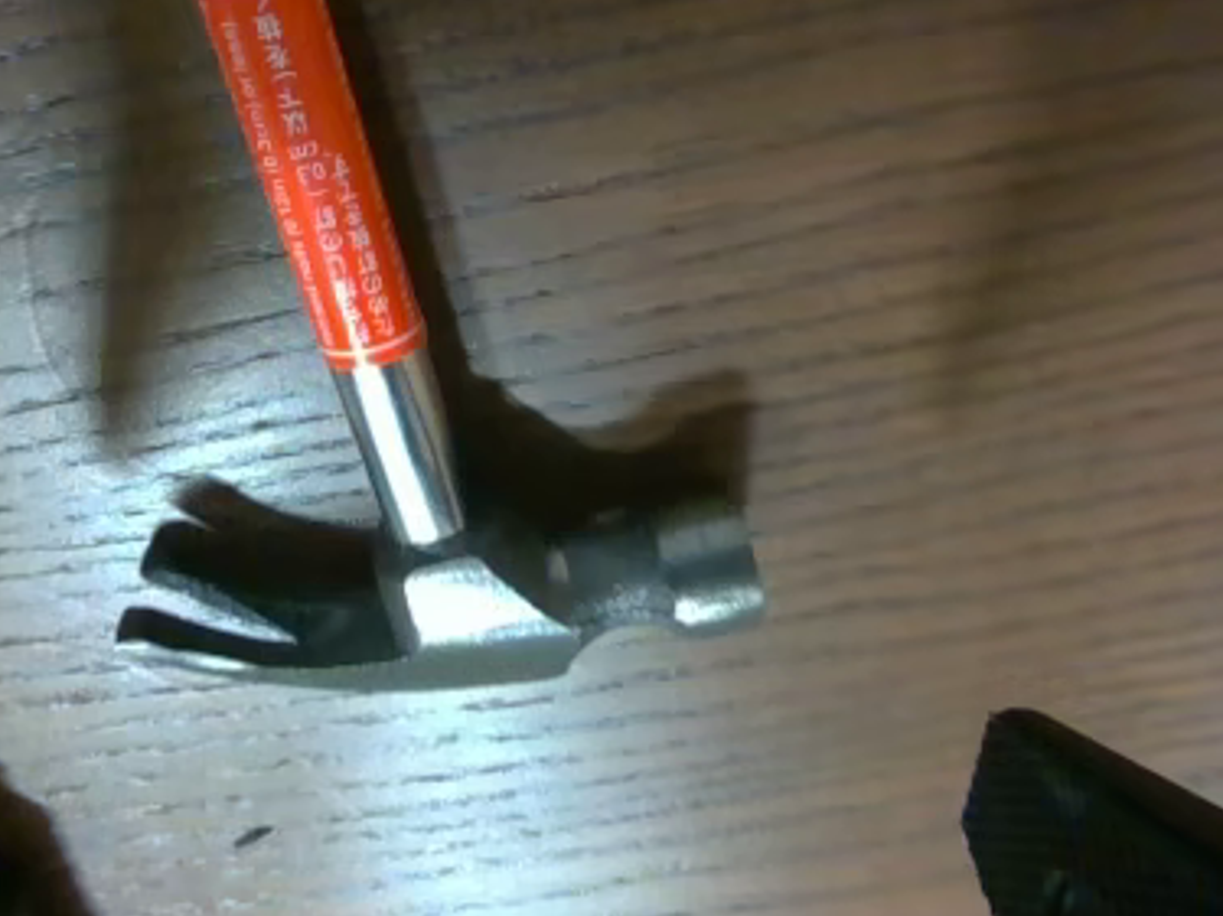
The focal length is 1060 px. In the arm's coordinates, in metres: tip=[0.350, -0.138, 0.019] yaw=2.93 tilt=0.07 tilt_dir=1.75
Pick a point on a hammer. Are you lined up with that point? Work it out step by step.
Hammer: at (471, 604)
Spot straight below the gripper: (452, 662)
Error right in the picture ~ 0.002 m
Error up in the picture ~ 0.008 m
Picture right, in the arm's axes = (cos(yaw), sin(yaw)) = (cos(2.93), sin(2.93)) = (-0.978, 0.210)
Picture up, in the arm's axes = (-sin(yaw), cos(yaw)) = (-0.210, -0.978)
Move = error right * picture right + error up * picture up = 0.002 * (-0.978, 0.210) + 0.008 * (-0.210, -0.978) = (-0.004, -0.007) m
Goal = tip + move = (0.350, -0.138) + (-0.004, -0.007) = (0.346, -0.145) m
Length of the move = sqrt((-0.004)**2 + (-0.007)**2) = 0.008 m
Lined up (within 0.02 m)? 0.008 < 0.02, so yes
